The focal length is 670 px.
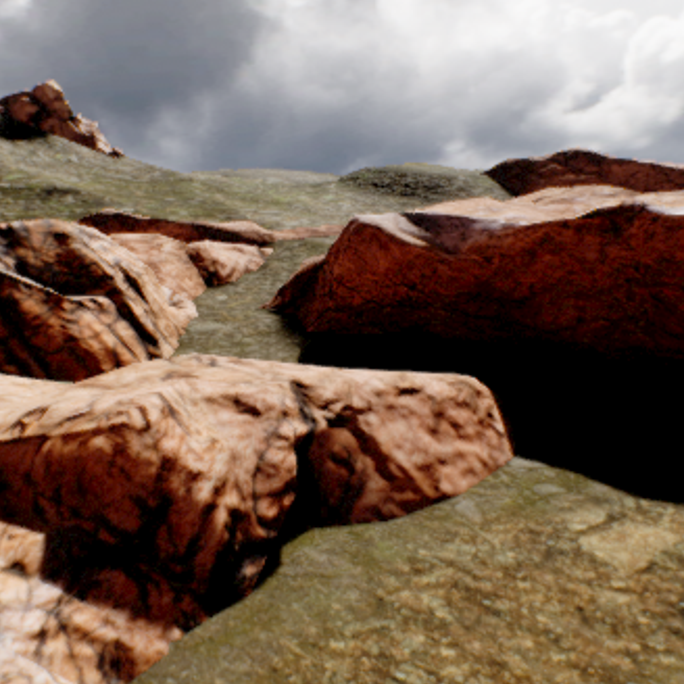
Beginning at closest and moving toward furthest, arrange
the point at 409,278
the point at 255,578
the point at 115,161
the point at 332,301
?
the point at 255,578 < the point at 409,278 < the point at 332,301 < the point at 115,161

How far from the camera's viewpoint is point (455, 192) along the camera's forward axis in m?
66.9

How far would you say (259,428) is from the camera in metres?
16.5

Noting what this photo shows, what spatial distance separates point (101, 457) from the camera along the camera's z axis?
45.6ft

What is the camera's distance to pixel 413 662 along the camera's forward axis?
42.9 feet

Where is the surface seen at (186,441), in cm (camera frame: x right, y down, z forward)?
(-349, 217, 1498)

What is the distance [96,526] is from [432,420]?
10.3 m

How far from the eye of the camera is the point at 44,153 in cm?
7044

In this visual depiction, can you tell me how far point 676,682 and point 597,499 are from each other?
244 inches

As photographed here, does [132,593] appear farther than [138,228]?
No

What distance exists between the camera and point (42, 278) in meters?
25.5

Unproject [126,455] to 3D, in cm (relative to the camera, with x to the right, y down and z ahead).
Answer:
(-453, 234, 1403)

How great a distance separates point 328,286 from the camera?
31560mm

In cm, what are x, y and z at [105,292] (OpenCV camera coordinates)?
(-942, -201, 2622)

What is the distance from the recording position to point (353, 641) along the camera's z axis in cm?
1343

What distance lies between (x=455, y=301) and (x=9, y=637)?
21894 mm

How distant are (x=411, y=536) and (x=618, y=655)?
5216 mm

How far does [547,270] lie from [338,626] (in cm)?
1771

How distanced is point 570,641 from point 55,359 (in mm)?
18043

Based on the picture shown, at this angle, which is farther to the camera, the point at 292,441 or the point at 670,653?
the point at 292,441

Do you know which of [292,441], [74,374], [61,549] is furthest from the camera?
[74,374]

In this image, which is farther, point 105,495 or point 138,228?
point 138,228

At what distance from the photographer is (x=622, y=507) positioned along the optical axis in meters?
18.5
